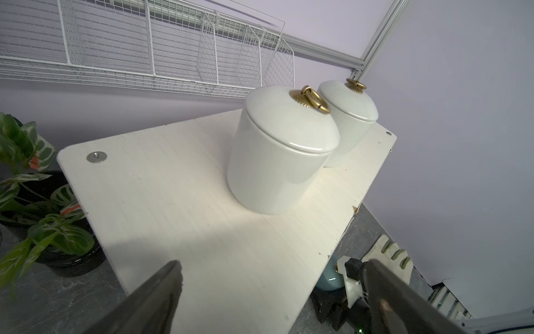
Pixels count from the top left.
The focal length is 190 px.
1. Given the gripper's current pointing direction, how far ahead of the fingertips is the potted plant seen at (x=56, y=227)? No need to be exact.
The potted plant seen at (x=56, y=227) is 0.09 m ahead.
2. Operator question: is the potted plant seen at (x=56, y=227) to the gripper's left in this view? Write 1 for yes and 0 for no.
1
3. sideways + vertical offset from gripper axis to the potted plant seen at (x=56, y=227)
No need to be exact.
The in-plane displacement from the gripper axis to the potted plant seen at (x=56, y=227) amounts to 0.23 m to the left and 0.06 m down.
